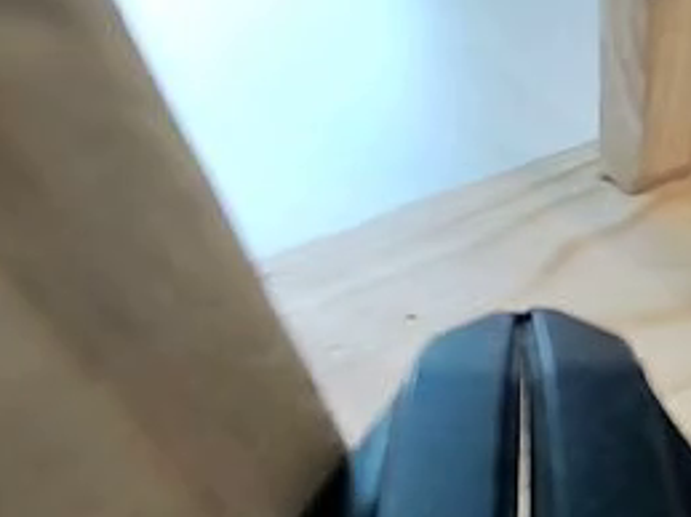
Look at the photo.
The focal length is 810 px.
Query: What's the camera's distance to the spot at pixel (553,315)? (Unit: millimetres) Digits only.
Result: 87
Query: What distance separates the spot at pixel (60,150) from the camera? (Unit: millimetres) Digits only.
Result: 70
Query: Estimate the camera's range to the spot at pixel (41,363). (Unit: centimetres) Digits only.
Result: 8
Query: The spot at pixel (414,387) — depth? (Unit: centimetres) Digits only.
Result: 8
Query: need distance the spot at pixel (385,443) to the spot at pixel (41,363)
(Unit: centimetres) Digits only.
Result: 3
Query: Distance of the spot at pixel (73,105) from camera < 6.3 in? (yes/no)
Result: Yes
